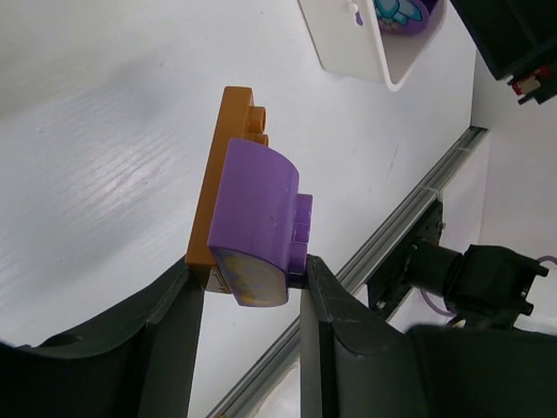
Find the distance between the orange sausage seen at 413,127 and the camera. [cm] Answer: No orange sausage in view, so I can't say.
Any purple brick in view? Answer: Yes
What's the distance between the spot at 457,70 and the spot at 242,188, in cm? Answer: 52.2 centimetres
